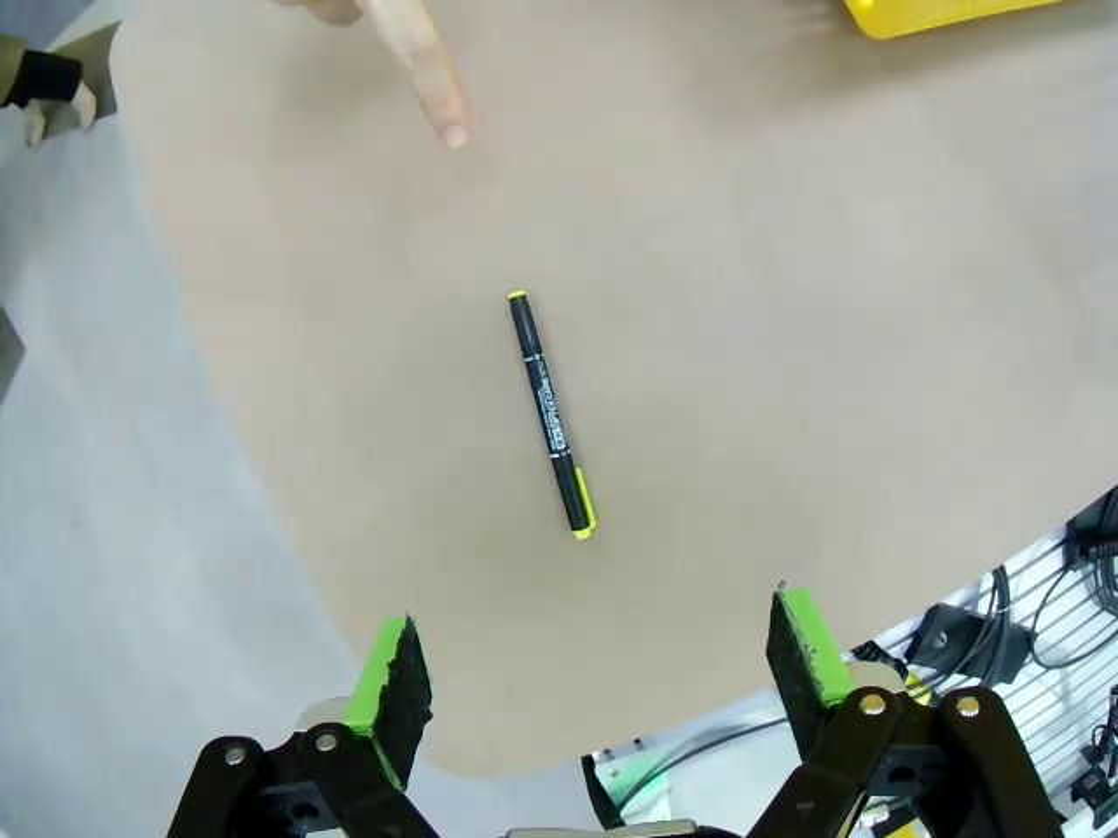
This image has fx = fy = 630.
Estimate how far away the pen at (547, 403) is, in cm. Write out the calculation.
Real span: about 13.3 cm
Endpoints: (516, 292), (586, 537)
Span in pixels = sqrt((586 - 516)^2 + (537 - 292)^2) = 255 px
Distance from the camera = focal length * real span / span in pixels = 630 * 13.3 / 255 = 32.9 cm
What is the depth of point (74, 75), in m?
1.053
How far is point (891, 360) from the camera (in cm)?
31.4
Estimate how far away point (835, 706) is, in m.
0.095
